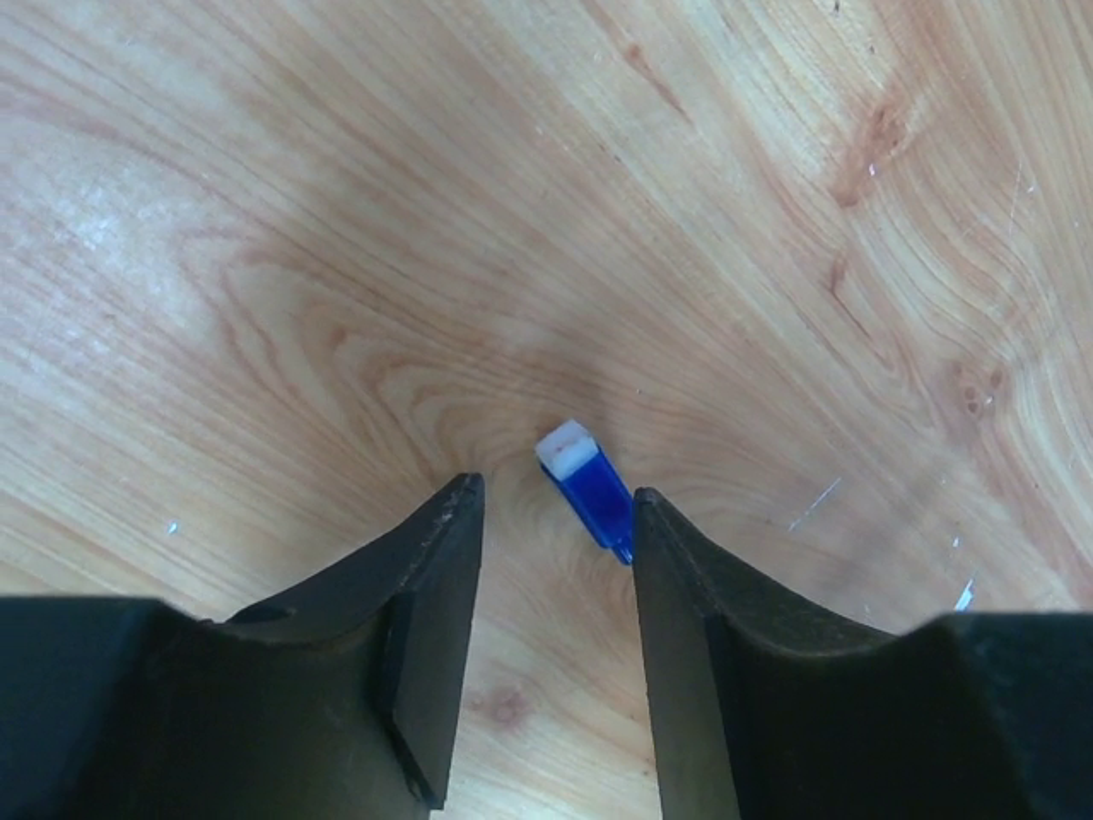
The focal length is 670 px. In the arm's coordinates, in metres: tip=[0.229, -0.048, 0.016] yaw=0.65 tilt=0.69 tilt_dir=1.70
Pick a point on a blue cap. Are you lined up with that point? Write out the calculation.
Blue cap: at (574, 462)
Spot straight below the gripper: (542, 487)
Gap right in the image ≈ 0.004 m
Gap up in the image ≈ 0.008 m
Image right, in the arm's axes = (cos(yaw), sin(yaw)) = (cos(0.65), sin(0.65)) = (0.796, 0.605)
Image up, in the arm's axes = (-sin(yaw), cos(yaw)) = (-0.605, 0.796)
Move = gap right × image right + gap up × image up = 0.004 × (0.796, 0.605) + 0.008 × (-0.605, 0.796) = (-0.002, 0.009) m
Goal = tip + move = (0.229, -0.048) + (-0.002, 0.009) = (0.227, -0.039) m
Length of the move = √((-0.002)² + 0.009²) = 0.009 m
Lined up (within 0.02 m)? 0.009 < 0.02, so yes
